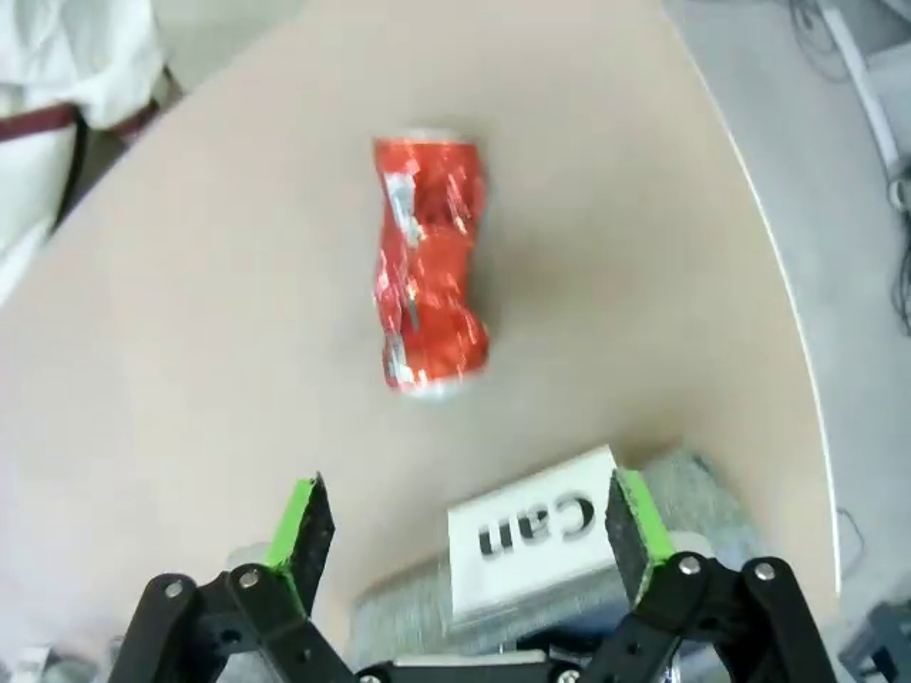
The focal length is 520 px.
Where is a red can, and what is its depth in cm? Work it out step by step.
Pixel: (426, 265)
Edges: (427, 135), (433, 387)
Apparent size = √((433 − 427)² + (387 − 135)²) = 252 px
True size ≈ 11.9 cm
Distance from the camera = focal length × true size / apparent size = 520 × 11.9 / 252 = 24.6 cm
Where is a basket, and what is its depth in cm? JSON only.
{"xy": [571, 534], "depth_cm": 27.0}
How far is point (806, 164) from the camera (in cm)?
97.6
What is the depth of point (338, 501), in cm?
32.8
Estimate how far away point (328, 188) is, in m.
0.274
